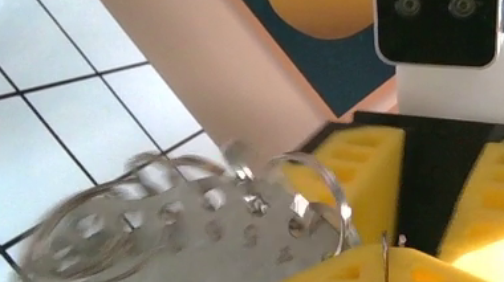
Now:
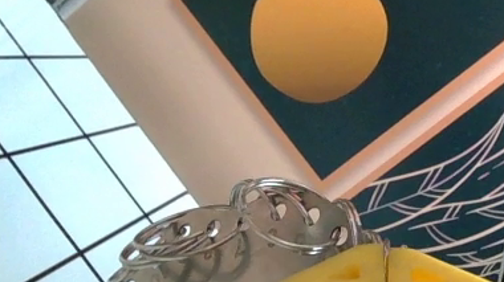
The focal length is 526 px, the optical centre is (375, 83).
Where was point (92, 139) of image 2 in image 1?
[104, 77]
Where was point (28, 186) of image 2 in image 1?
[44, 123]
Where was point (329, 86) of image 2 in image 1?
[344, 22]
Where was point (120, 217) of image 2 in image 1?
[137, 155]
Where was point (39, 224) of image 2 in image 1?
[57, 162]
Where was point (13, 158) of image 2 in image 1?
[27, 96]
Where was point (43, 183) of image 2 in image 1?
[58, 121]
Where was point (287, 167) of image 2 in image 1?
[303, 104]
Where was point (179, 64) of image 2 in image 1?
[189, 0]
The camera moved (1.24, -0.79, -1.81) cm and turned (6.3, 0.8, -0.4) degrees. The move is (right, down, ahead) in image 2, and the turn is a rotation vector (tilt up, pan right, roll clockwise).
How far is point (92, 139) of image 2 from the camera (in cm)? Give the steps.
In image 1: (104, 77)
Lens distortion: small
Without the rotation = (104, 77) rotated by (-6.3, -0.8, 0.4) degrees = (93, 133)
Parallax in y = 133 - 139 = -6 px, too small to triangulate
Depth by eye ≈ 52.8 cm
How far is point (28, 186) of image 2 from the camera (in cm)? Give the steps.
In image 1: (44, 123)
Lens distortion: small
Without the rotation = (44, 123) rotated by (-6.3, -0.8, 0.4) degrees = (28, 180)
Parallax in y = 180 - 186 = -6 px, too small to triangulate
Depth by eye ≈ 42.2 cm
